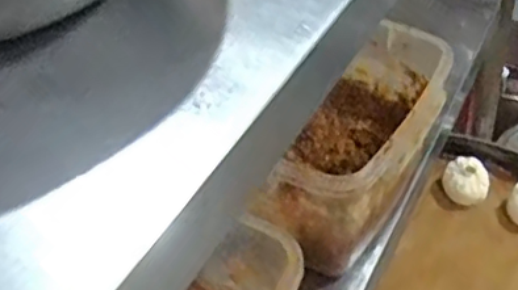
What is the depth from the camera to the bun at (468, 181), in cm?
93.2
